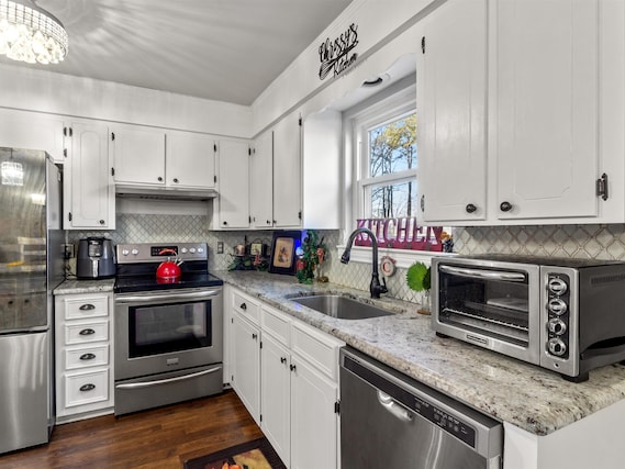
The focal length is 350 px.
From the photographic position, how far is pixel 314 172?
2505 millimetres

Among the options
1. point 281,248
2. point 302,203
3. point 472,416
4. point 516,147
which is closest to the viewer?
point 472,416

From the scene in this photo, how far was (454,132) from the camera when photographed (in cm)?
133

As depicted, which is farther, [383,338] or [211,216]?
[211,216]

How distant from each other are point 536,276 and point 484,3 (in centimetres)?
92

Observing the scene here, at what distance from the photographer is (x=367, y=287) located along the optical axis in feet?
7.57

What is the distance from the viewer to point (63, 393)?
238 centimetres

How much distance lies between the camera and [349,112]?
2537mm

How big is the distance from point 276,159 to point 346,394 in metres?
1.99

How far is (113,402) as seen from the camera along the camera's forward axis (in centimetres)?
251

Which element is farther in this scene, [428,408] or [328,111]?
[328,111]

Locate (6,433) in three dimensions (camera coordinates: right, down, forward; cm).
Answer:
(-185, 120, 207)

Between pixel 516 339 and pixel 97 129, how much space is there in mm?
3111

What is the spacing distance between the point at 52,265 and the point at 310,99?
204 centimetres

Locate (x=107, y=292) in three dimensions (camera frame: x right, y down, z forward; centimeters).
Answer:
(-149, 42, 250)

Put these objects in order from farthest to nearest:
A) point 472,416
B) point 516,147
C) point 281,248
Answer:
point 281,248 > point 516,147 > point 472,416

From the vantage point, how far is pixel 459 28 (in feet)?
4.28

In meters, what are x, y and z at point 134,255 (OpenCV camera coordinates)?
(-1.58, 0.18, 3.08)

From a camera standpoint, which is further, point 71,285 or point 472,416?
point 71,285

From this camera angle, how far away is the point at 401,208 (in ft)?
7.31

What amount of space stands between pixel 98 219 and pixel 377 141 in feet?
7.38

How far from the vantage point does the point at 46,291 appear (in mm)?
2156

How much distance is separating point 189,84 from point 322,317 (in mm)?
2264
